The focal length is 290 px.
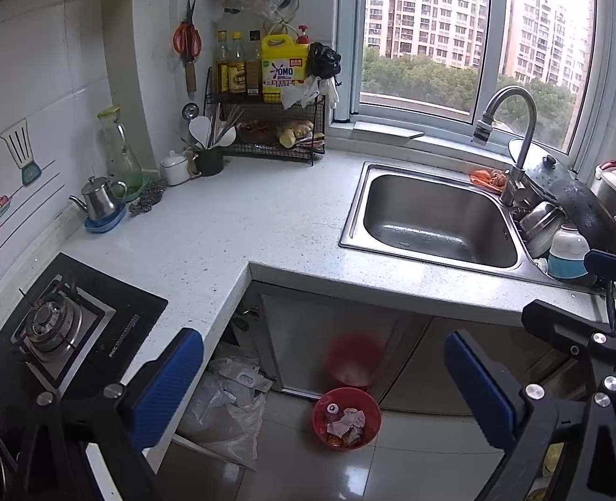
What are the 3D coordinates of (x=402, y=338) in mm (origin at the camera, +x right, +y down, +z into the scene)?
(204, 192, 572)

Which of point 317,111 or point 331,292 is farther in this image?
point 317,111

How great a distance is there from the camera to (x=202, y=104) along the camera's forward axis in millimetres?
765

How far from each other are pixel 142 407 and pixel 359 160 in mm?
849

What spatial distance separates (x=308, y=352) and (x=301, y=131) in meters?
0.612

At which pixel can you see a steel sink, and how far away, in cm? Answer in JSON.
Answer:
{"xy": [433, 222], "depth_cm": 82.9}

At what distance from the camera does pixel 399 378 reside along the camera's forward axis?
70.9 cm

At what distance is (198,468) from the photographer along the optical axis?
0.734 meters

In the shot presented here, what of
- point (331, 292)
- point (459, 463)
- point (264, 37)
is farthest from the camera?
point (459, 463)

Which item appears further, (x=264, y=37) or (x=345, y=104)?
(x=345, y=104)

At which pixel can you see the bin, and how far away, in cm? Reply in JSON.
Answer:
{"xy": [346, 418], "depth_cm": 85.7}

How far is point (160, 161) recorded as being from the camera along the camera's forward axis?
709 millimetres

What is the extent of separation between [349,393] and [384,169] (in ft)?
2.314

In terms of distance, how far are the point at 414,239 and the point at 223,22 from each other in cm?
91.0

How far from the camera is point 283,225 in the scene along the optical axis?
0.582 metres

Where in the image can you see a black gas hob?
(62, 325)

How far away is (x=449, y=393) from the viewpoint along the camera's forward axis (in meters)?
0.726

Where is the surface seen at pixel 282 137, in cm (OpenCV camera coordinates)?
(-7.2, -31.4, 74.5)

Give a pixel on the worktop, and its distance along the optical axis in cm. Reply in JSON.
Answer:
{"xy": [243, 232], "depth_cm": 56.7}

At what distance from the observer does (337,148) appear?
875 millimetres

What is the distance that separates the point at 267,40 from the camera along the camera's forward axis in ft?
2.073
